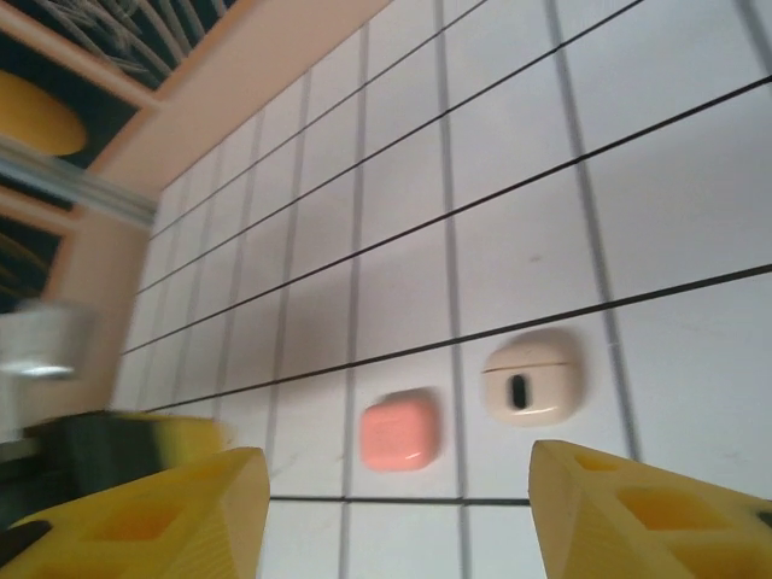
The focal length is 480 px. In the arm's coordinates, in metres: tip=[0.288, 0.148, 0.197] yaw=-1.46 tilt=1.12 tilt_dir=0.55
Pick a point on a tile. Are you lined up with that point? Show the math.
Tile: at (425, 370)
Where the gripper would land if it went straight down: (664, 510)
Offset right in the picture: about -0.128 m
Offset up in the picture: about 0.096 m
Picture right, in the arm's axes = (cos(yaw), sin(yaw)) = (cos(-1.46), sin(-1.46)) = (0.111, -0.994)
Picture up, in the arm's axes = (-sin(yaw), cos(yaw)) = (0.994, 0.111)
Move = offset right * picture right + offset up * picture up = -0.128 * (0.111, -0.994) + 0.096 * (0.994, 0.111) = (0.081, 0.138) m
Target = tip + move = (0.288, 0.148) + (0.081, 0.138) = (0.369, 0.286) m
Distance to move = sqrt(0.081^2 + 0.138^2) = 0.160 m
Lined up (within 0.02 m)? 0.160 >= 0.02, so no
